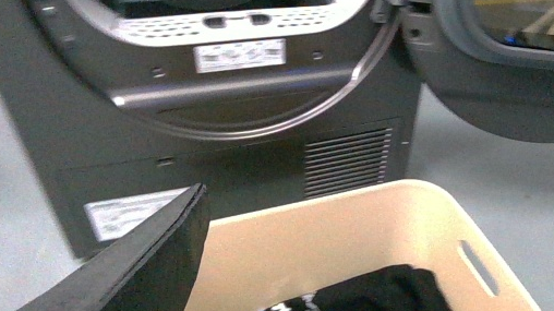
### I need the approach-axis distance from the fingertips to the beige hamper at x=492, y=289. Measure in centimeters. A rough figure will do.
The beige hamper at x=492, y=289 is 24cm ahead.

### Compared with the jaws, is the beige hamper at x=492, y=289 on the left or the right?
I'm going with right.

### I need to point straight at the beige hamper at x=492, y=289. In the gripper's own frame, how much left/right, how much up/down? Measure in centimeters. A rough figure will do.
Go 15cm to the right and 33cm down.

